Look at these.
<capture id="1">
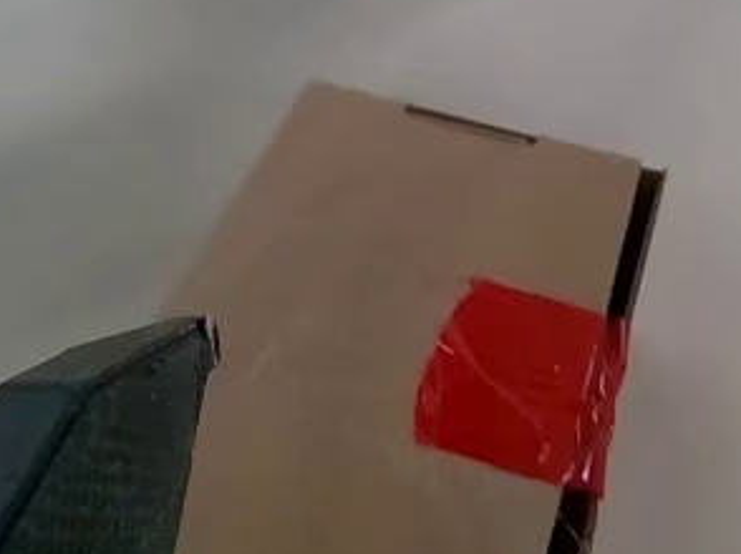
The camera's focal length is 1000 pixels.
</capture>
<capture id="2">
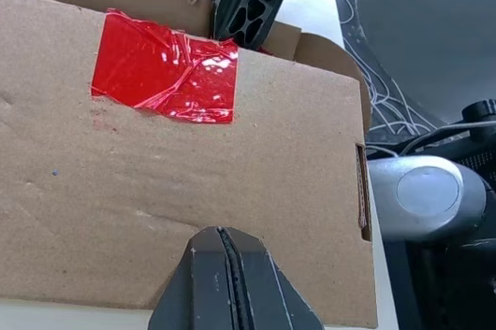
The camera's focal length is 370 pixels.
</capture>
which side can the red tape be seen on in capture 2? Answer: left
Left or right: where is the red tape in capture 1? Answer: right
